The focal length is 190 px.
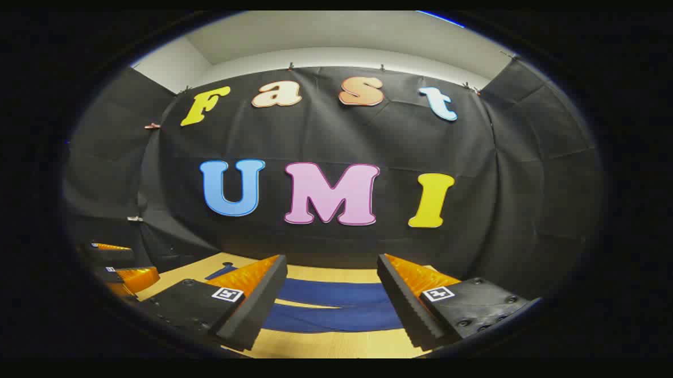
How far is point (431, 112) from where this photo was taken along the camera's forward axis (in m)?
0.655

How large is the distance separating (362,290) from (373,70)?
3.425 feet

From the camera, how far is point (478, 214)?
0.659 m

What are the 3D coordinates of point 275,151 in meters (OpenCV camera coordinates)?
(-0.236, -0.166, 0.664)

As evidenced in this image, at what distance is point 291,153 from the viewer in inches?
26.22

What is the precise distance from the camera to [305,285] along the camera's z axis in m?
0.571

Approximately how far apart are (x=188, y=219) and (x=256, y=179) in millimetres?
461

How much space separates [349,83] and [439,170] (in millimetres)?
565

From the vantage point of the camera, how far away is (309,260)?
0.703 metres

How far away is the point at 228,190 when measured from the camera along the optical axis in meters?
0.658

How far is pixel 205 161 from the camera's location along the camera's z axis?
642 millimetres

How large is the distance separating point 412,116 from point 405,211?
44.7 cm

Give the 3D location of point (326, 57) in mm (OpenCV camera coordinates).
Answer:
(-48, -804, 730)

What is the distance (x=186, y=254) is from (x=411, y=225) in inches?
43.99

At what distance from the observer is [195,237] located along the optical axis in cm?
67.6

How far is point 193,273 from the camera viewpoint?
19.32 inches

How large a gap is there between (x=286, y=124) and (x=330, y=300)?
74.1 cm

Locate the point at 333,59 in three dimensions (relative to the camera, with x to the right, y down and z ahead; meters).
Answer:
(-0.009, -0.775, 0.731)
